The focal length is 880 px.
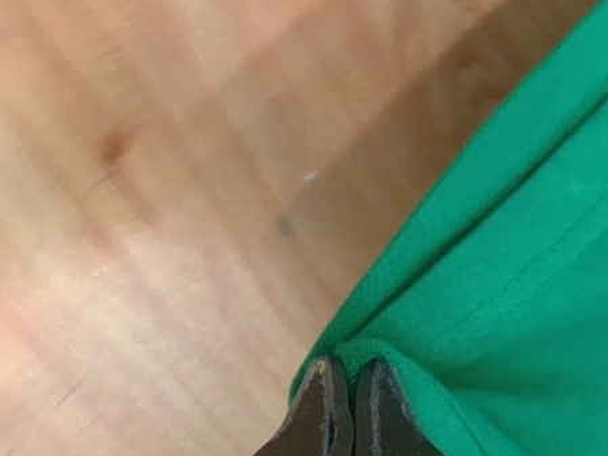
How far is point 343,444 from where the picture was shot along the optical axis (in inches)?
4.12

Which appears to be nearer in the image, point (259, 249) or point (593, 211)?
point (593, 211)

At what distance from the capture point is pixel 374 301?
19.6 centimetres

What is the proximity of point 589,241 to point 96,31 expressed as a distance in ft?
0.386

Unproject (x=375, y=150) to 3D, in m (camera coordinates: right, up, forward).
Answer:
(0.018, 0.019, 0.221)

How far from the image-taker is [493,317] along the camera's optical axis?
0.653 ft

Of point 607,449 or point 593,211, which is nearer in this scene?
point 593,211

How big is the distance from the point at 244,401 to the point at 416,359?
0.164 ft

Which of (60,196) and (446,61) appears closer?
(60,196)

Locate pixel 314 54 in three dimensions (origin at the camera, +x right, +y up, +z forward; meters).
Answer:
(0.003, 0.041, 0.210)

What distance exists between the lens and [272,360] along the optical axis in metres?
0.225

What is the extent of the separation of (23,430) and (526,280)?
0.121 metres

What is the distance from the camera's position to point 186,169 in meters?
0.206

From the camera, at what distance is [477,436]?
20.7cm

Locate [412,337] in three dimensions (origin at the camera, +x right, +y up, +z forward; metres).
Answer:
(0.025, -0.025, 0.199)

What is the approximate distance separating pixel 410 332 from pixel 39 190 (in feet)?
0.288

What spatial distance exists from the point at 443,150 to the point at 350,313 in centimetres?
5.6

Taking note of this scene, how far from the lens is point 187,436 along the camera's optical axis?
222 millimetres

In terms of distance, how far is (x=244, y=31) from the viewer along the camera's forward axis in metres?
0.203

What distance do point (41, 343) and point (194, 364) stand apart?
1.45 inches

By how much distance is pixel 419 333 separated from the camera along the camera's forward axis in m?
0.199
